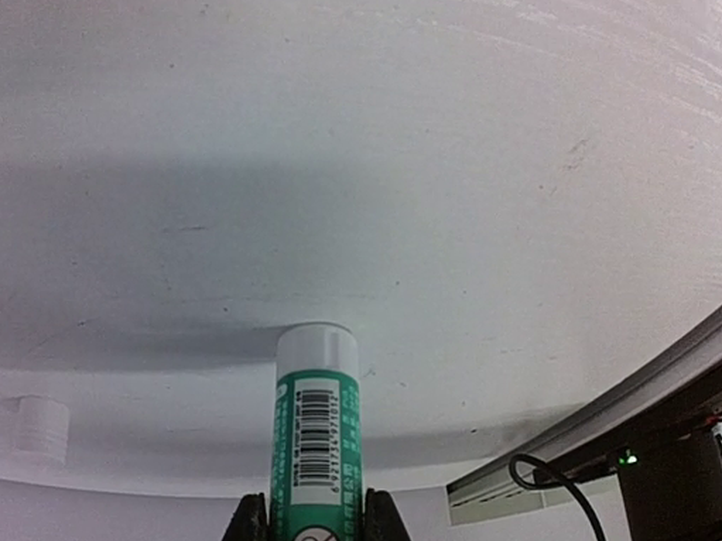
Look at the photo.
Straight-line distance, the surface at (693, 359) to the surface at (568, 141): 15.7 centimeters.
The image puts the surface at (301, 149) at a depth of 6.9 centimeters.
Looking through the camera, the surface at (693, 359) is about 17.1 centimeters away.
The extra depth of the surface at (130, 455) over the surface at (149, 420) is 4.5 centimeters.
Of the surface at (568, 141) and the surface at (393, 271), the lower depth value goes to the surface at (568, 141).
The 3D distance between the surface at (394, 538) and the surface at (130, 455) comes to 18.7 centimeters.
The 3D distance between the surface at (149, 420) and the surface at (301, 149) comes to 14.1 centimeters.
